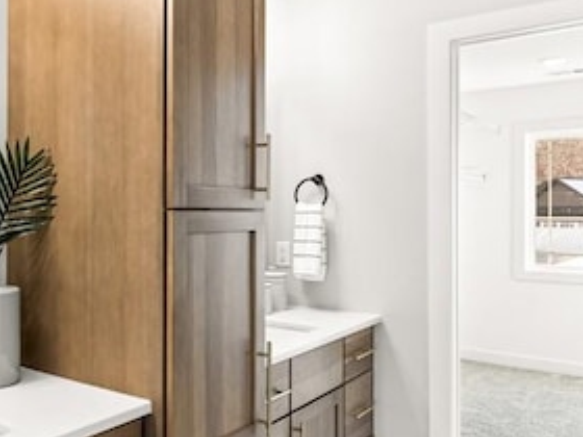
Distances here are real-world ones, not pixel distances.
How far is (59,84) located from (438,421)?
2115 millimetres

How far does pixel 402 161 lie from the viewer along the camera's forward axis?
2947mm

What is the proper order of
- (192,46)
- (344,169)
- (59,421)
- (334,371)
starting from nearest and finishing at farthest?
(59,421)
(192,46)
(334,371)
(344,169)

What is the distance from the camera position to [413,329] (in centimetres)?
292

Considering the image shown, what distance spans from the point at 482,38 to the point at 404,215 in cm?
78

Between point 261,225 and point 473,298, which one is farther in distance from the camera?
point 473,298

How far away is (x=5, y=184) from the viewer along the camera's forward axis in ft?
5.16

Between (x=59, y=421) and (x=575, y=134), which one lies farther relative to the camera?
(x=575, y=134)

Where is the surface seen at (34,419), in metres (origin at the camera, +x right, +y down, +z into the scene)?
(-0.56, 0.44, 1.31)

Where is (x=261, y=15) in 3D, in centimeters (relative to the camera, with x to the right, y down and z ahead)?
(-10, -59, 186)

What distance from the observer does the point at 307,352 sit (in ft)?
7.78

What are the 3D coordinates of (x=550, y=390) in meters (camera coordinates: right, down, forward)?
(1.91, 1.32, 5.37)

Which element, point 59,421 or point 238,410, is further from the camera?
point 238,410

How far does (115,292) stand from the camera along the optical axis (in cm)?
154

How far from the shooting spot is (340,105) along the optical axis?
310cm

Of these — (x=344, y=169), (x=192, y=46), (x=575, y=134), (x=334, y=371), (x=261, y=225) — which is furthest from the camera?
(x=575, y=134)

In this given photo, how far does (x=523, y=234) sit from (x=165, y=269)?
5.21 meters

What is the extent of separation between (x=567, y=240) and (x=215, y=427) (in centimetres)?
517

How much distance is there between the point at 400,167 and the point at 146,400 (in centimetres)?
179

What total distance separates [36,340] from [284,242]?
170 centimetres

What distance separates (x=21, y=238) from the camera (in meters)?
1.73

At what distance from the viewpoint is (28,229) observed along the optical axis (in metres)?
1.59

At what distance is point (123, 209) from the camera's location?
60.0 inches
